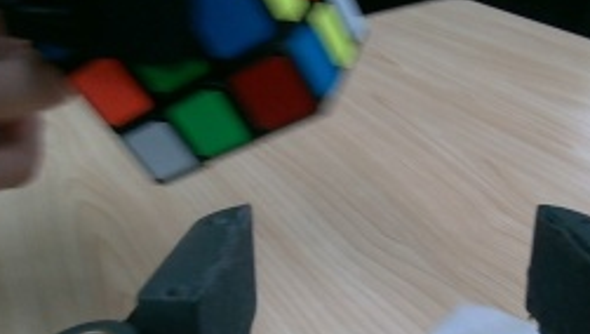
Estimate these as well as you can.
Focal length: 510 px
Of the spot at (161,17) and the spot at (523,243), the one farther from the camera is the spot at (523,243).
Along the camera's viewing axis, the cube located at (233,41) is 111 millimetres out.
As the crow flies, the cube located at (233,41) to the spot at (78,299) is 186 millimetres.
